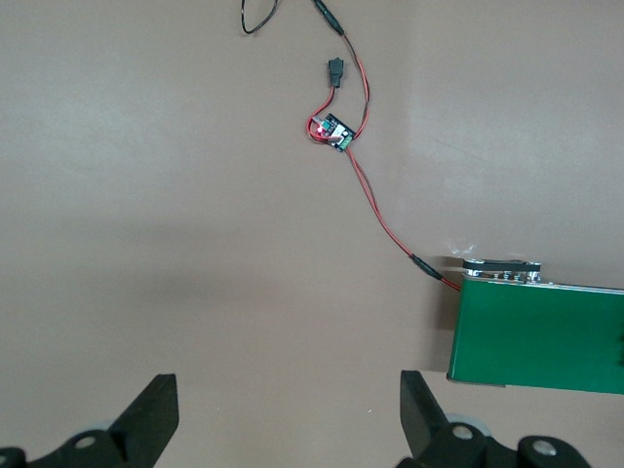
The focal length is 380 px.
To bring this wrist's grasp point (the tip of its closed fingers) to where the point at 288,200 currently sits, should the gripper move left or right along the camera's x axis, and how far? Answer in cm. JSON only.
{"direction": "left", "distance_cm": 3.0}

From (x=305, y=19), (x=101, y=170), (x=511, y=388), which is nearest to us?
(x=305, y=19)

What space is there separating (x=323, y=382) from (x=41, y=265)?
1.598 feet

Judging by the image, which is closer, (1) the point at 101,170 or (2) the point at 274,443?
(1) the point at 101,170

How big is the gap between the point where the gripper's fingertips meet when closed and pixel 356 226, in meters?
0.429

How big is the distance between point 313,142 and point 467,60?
9.87 inches

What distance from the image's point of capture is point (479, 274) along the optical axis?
20.65 inches

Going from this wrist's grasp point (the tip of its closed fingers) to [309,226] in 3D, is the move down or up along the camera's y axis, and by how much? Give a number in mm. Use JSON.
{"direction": "up", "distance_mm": 80}

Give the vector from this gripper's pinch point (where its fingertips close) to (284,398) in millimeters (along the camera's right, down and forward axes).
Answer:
(-41, 202, 457)

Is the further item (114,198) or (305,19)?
(114,198)

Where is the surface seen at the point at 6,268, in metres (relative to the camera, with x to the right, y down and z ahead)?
(-0.489, 0.048, 0.593)

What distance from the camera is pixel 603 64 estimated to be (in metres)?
0.540

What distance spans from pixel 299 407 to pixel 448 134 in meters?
0.493

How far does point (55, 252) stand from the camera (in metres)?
0.589

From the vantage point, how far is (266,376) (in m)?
0.616

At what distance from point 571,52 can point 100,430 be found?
688 mm

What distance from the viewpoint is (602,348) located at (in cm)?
52.7

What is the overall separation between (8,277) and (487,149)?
0.771 metres

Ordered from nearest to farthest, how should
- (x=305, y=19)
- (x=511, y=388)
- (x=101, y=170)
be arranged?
(x=305, y=19) → (x=101, y=170) → (x=511, y=388)

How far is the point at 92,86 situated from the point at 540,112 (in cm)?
66.1

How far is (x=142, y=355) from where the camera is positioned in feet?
2.012

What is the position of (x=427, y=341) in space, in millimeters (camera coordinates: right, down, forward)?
(181, 166, 605)

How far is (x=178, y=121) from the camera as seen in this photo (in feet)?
1.832

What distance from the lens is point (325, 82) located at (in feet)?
1.797

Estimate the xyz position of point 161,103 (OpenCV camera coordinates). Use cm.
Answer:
(-22.7, -19.9, 55.5)

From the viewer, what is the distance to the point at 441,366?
61.1 centimetres
